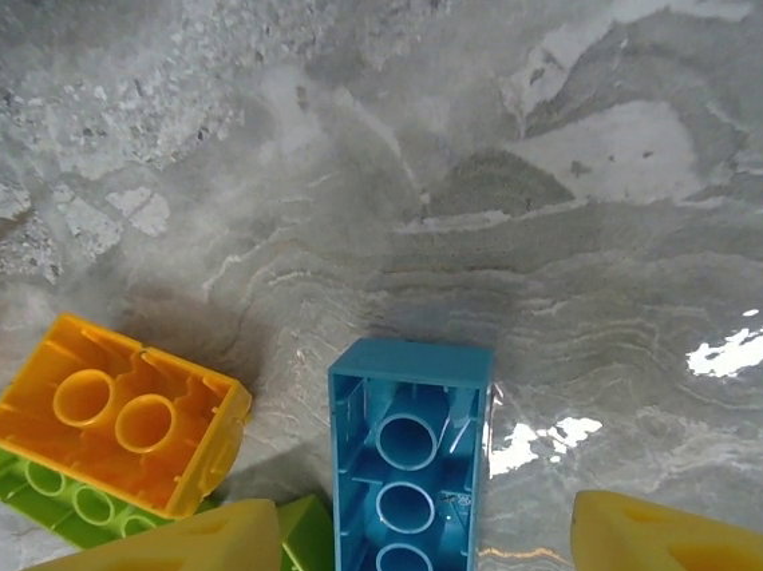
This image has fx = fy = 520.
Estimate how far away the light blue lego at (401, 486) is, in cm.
11.1
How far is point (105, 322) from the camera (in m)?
0.14
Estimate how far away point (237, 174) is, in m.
0.12
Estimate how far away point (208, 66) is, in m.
0.12
